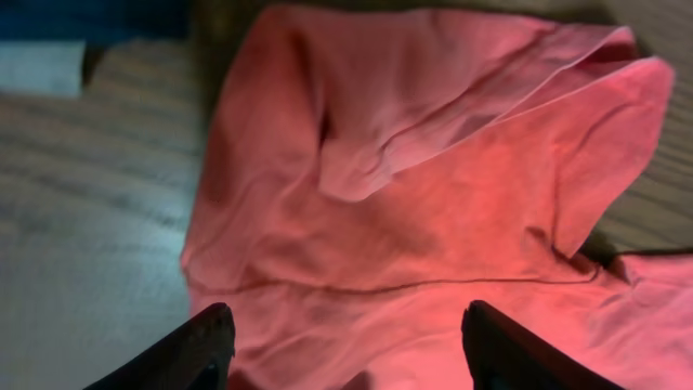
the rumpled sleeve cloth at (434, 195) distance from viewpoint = 16 cm
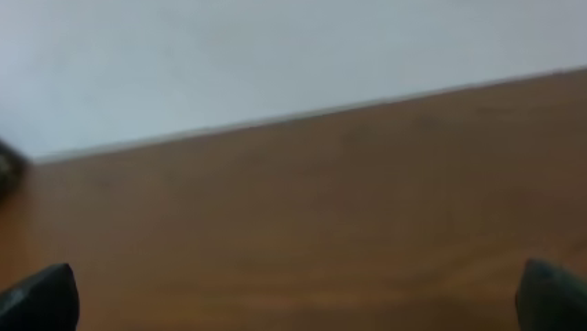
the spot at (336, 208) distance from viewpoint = 43 cm
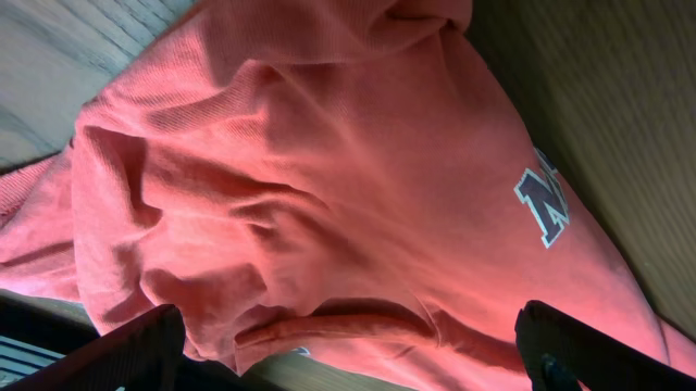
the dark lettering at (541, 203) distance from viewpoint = 15 cm
